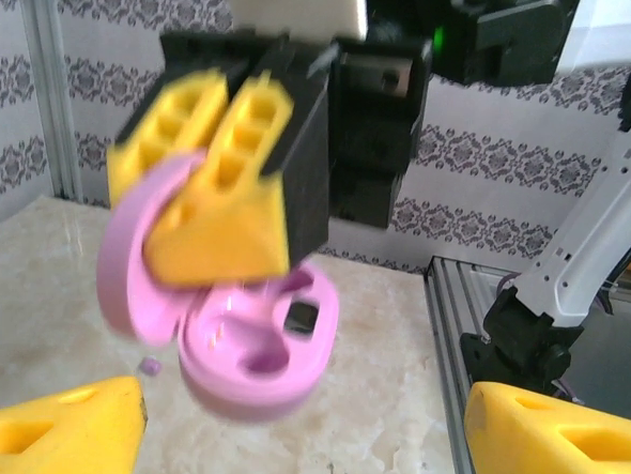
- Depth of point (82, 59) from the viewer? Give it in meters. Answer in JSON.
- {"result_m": 0.706}
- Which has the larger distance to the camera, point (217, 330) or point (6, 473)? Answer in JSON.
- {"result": "point (217, 330)"}
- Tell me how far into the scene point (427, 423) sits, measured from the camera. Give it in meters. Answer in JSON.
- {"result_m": 0.478}
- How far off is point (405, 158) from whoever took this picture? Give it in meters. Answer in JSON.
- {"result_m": 0.152}
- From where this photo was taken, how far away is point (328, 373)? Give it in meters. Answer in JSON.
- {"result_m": 0.516}
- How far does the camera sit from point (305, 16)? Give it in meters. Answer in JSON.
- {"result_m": 0.150}
